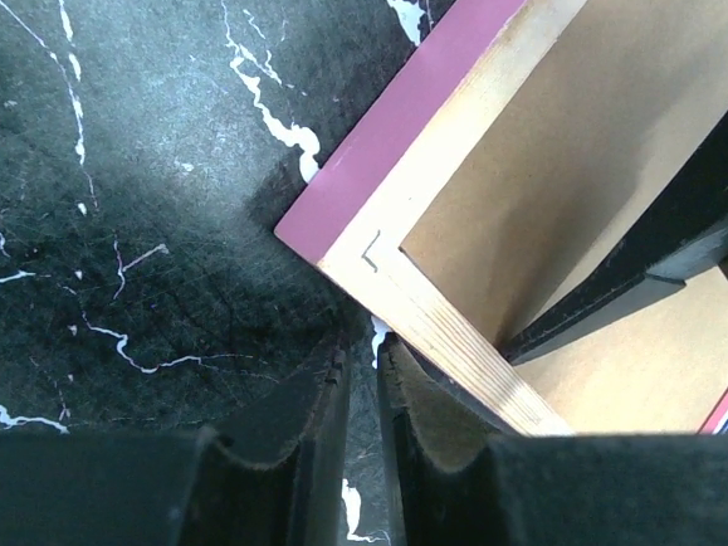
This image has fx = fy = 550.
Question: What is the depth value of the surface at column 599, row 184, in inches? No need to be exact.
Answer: 7 inches.

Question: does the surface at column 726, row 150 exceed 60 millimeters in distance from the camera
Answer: Yes.

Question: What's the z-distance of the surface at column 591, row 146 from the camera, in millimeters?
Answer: 171 millimeters.

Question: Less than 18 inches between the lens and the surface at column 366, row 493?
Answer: Yes.

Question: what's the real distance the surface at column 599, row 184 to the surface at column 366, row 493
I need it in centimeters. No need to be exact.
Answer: 13 centimeters.

